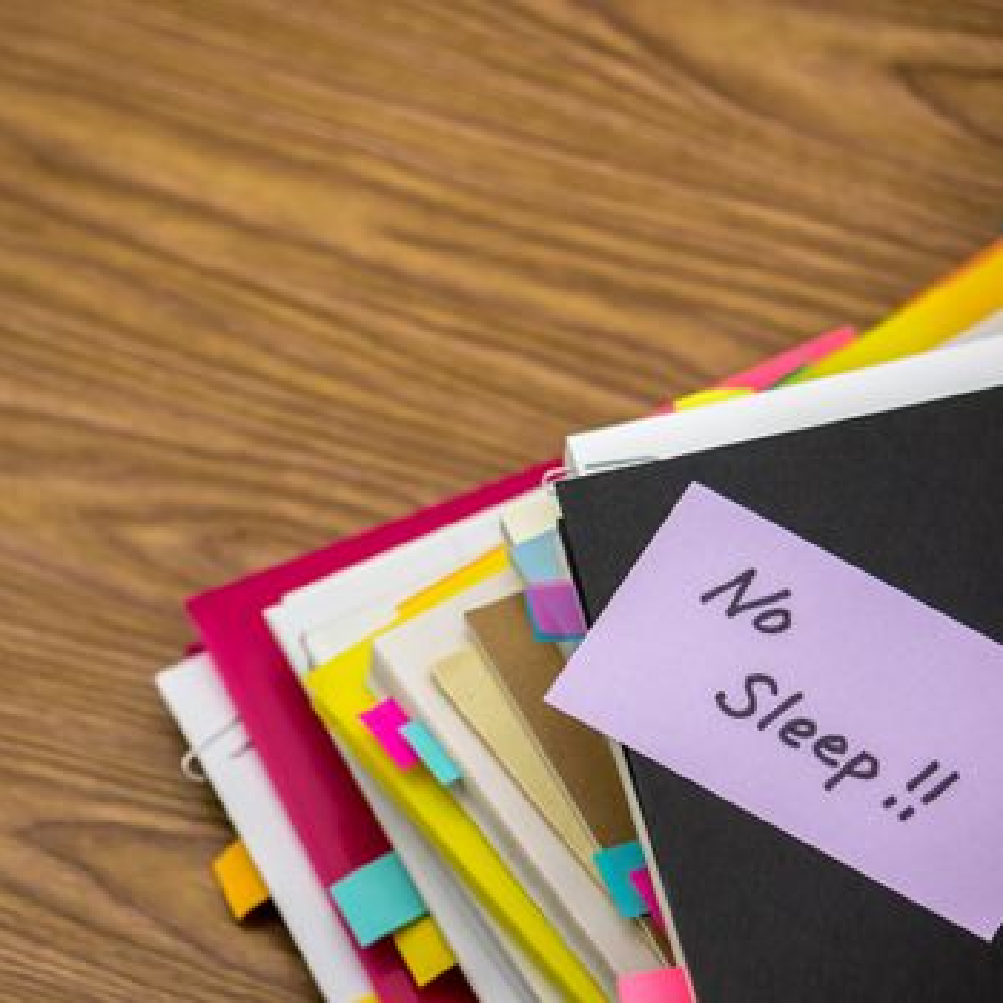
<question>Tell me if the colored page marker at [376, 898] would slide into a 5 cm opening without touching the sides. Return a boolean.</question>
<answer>true</answer>
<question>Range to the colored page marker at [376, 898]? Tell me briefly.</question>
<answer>The camera sees the colored page marker at [376, 898] at a depth of 64.7 cm.</answer>
